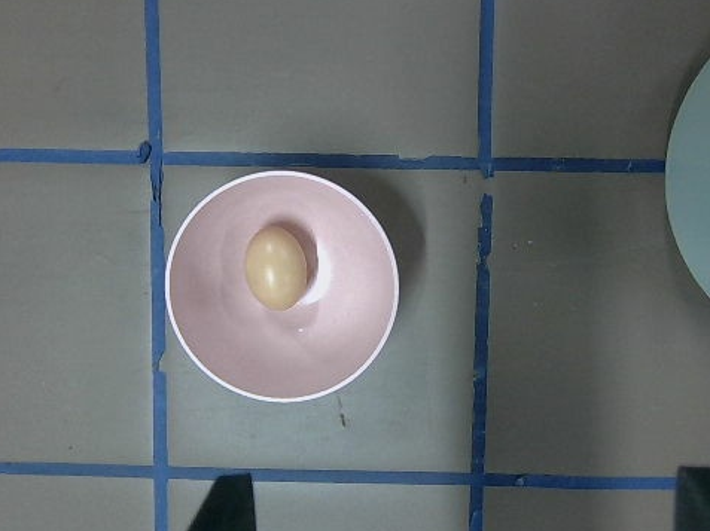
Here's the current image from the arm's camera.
the egg L-R distance from jaws (centimetres; count right as positive)	-10
the egg forward offset from the gripper tips along the gripper's pointing direction (centimetres)	31
